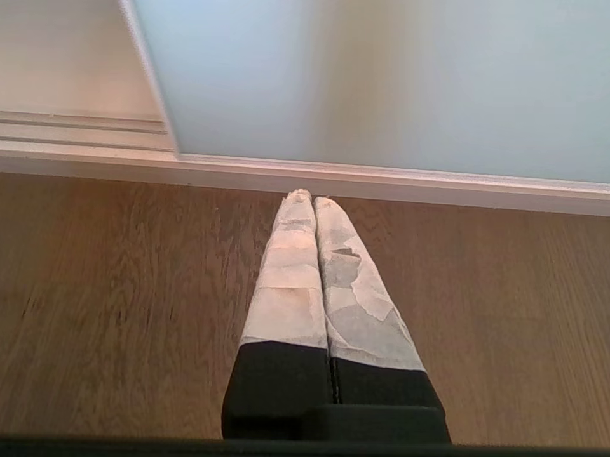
1. In terms of depth, which comes first from the camera: the spot at pixel [287, 106] or the spot at pixel [234, 247]?
a) the spot at pixel [287, 106]
b) the spot at pixel [234, 247]
a
2. distance from camera to the spot at pixel [447, 305]?
a) 30.6 inches
b) 17.8 inches
c) 52.5 inches
d) 10.4 inches
a
3. From the camera's point of view, which is nearer: the spot at pixel [419, 301] or the spot at pixel [245, 79]?
a) the spot at pixel [419, 301]
b) the spot at pixel [245, 79]
b
